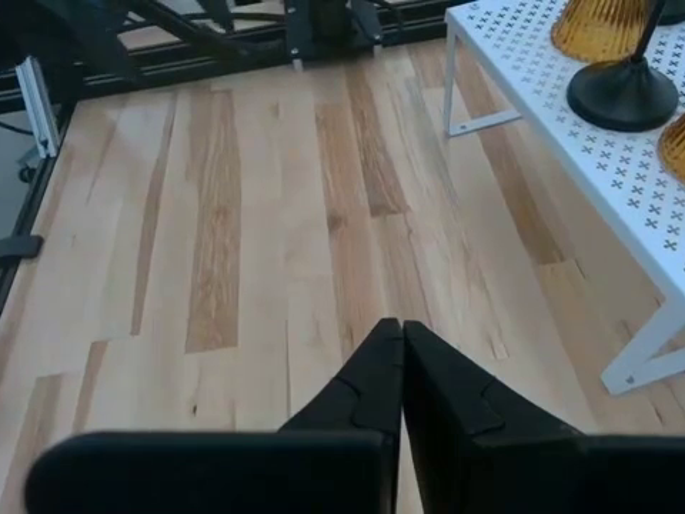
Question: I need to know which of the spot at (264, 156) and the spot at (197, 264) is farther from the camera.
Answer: It would be the spot at (264, 156).

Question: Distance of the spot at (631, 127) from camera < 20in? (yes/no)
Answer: Yes.

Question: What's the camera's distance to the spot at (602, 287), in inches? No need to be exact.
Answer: 15in from the camera.

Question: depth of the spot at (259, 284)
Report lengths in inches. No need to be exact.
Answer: 17in or so.

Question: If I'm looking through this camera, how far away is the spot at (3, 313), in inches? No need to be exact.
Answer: The camera is 18in from the spot at (3, 313).

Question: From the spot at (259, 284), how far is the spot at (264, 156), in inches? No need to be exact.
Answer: My estimate is 7in.

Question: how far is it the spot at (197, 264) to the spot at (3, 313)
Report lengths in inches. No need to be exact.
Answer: Roughly 7in in a straight line.

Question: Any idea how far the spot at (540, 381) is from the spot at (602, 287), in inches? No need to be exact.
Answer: Approximately 4in.

